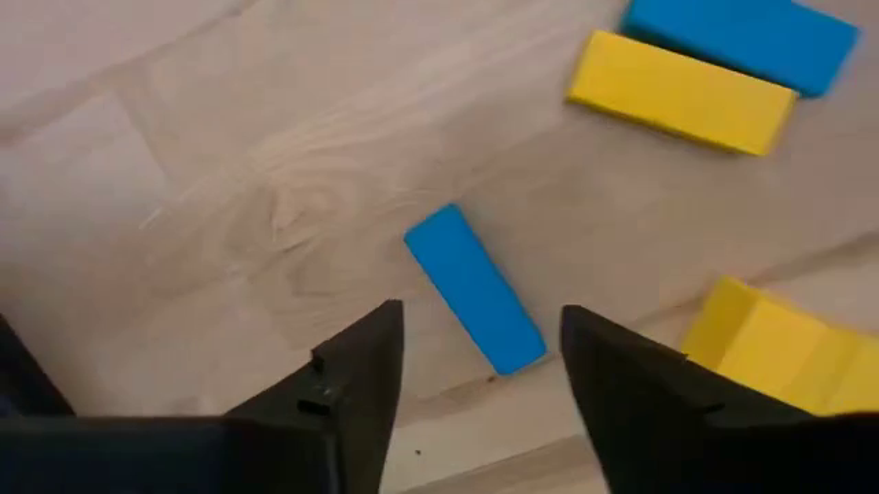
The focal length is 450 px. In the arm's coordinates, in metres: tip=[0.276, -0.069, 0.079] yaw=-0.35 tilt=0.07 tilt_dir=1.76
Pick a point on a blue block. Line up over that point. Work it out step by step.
Blue block: pixel (473, 287)
Spot straight below the gripper: (475, 248)
Gap right in the image ≈ 0.000 m
Gap up in the image ≈ -0.016 m
Image right, in the arm's axes = (cos(yaw), sin(yaw)) = (cos(-0.35), sin(-0.35)) = (0.939, -0.343)
Image up, in the arm's axes = (-sin(yaw), cos(yaw)) = (0.343, 0.939)
Move = gap right · image right + gap up · image up = 0.000 · (0.939, -0.343) + (-0.016) · (0.343, 0.939) = (-0.005, -0.015) m
New position = tip + move = (0.276, -0.069) + (-0.005, -0.015) = (0.271, -0.084) m
Distance to move = √((-0.005)² + (-0.015)²) = 0.016 m
Lined up to begin with (within 0.02 m)? 0.016 < 0.02, so yes
